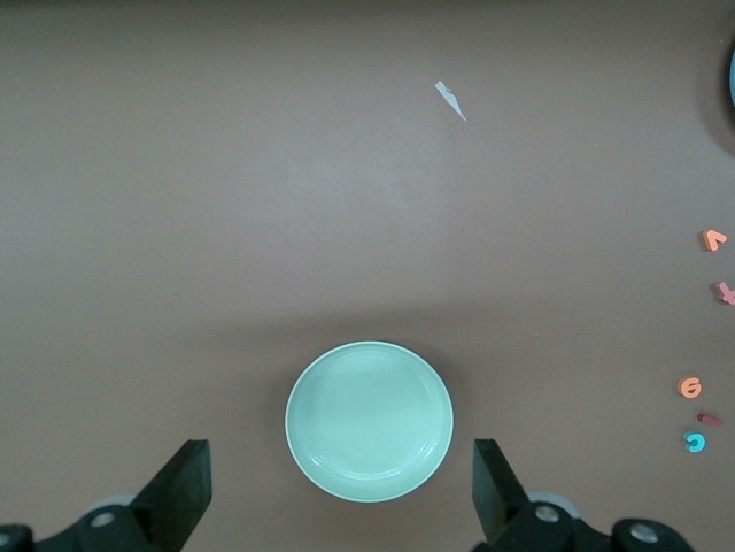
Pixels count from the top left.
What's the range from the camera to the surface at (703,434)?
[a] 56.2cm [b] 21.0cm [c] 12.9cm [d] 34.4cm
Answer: [a]
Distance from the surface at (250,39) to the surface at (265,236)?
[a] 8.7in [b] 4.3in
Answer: [a]
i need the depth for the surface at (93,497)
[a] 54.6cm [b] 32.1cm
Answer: [a]
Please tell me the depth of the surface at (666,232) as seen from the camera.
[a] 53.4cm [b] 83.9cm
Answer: [a]
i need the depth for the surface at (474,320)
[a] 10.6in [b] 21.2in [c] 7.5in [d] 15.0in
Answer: [b]
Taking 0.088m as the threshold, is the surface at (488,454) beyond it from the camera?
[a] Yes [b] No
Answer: [a]
